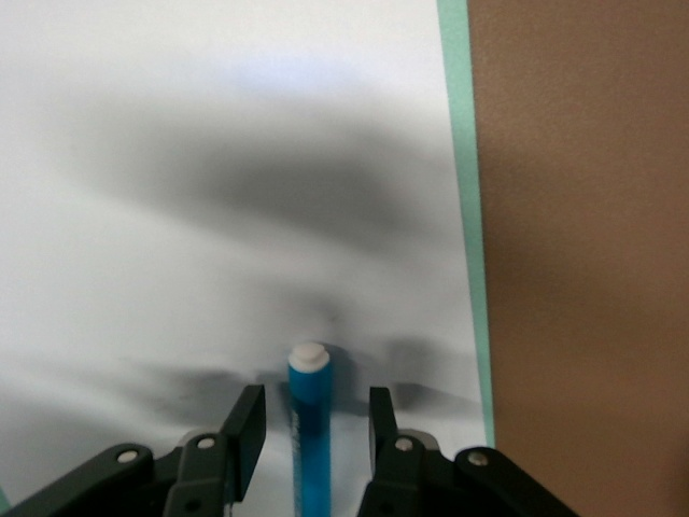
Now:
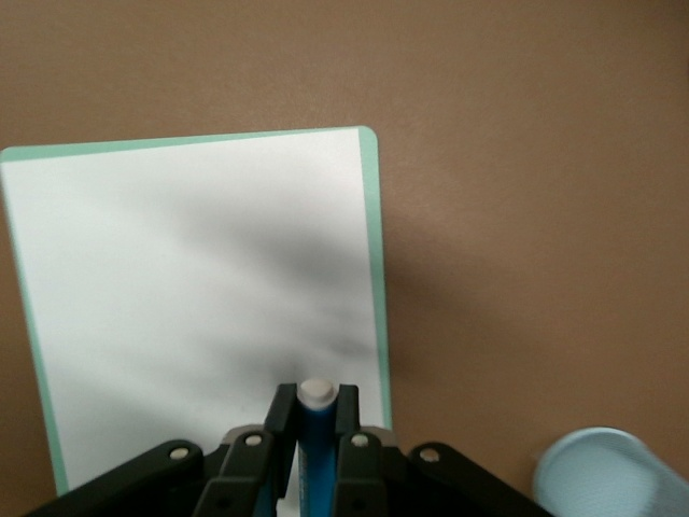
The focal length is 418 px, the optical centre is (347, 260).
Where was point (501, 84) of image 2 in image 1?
out of view
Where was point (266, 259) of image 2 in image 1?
[261, 140]
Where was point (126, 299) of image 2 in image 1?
[30, 240]
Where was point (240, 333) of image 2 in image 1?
[234, 277]
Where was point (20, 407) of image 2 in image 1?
out of view
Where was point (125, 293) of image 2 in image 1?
[25, 229]
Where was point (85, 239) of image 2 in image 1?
out of view
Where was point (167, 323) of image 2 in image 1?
[109, 273]
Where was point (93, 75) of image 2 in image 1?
out of view
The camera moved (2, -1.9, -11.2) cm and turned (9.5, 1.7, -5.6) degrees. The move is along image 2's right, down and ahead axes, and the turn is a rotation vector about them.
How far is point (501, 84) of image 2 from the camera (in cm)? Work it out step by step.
Same point in image 1: out of view, so can't triangulate
Depth by eye ≈ 24.6 cm
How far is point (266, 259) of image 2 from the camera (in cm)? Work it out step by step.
Same point in image 1: (261, 140)
Lens distortion: small
Corrected for the turn = (261, 140) rotated by (-9.5, -1.7, 5.6) degrees = (260, 204)
Parallax in y = 204 − 259 = -55 px
Pixels from centre = 204 − 260 = -56 px
Depth = (focal length × move down − pixels from centre × move ahead) / parallax = (418 × (-1.9) − (-56) × (-11.2)) / (-55) = (-794.2 − 627.2) / (-55) = -1421.4 / (-55) = 25.8 cm
